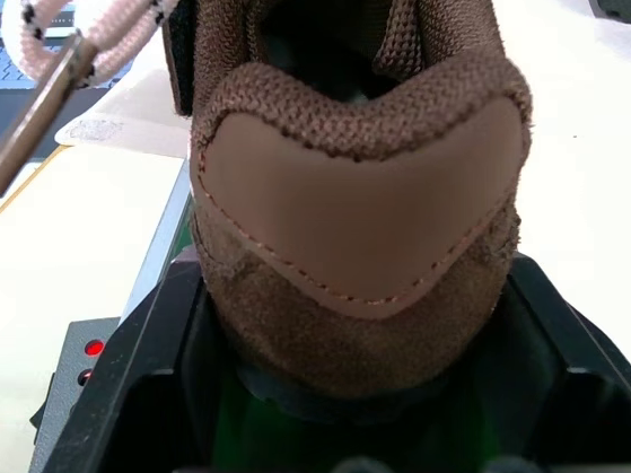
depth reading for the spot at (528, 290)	7.1 cm
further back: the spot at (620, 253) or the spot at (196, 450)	The spot at (620, 253)
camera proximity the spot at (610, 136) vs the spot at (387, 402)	The spot at (387, 402)
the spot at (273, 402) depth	7.7 cm
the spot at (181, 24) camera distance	6.9 cm
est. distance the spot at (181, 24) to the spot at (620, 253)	21.0 cm
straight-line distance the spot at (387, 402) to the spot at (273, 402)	1.9 cm
